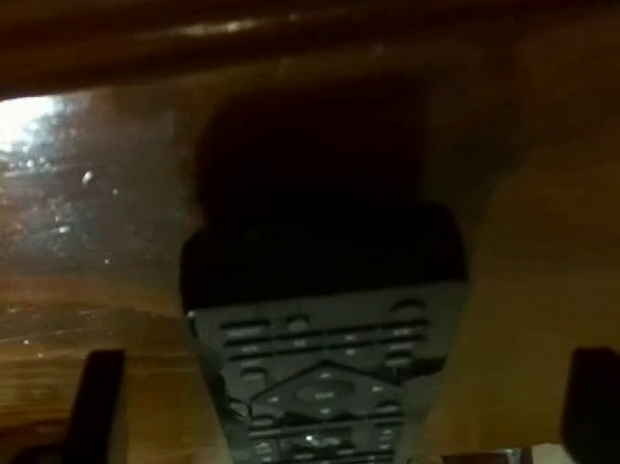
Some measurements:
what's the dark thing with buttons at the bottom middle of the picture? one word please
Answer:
remote
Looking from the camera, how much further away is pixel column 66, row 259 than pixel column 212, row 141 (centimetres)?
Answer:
2.6 cm
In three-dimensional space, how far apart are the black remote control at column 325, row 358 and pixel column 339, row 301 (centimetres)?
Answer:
2.2 cm
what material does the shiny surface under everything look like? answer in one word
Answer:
wood
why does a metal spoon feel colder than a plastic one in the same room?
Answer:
metal conducts heat away from your hand faster than plastic does.
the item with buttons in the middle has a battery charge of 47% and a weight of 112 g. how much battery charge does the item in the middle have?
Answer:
its battery charge is 47%.
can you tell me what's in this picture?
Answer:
a black remote control sits on a glossy brown wooden surface, with dark gripper fingers showing at the lower left and right.
